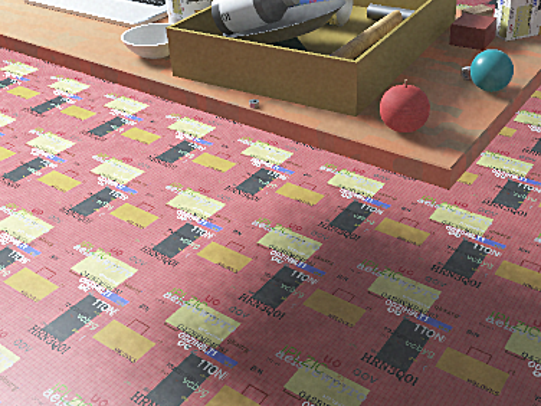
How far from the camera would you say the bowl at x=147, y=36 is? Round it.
1.1 metres

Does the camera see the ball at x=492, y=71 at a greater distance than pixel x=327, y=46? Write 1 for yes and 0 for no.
0

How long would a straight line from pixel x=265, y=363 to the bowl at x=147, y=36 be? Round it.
0.7 metres

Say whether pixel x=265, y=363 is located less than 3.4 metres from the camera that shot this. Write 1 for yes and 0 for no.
1

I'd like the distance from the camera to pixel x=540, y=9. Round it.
1.0 metres

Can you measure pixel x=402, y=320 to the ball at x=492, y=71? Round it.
0.8 metres

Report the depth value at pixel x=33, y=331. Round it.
1.6 metres

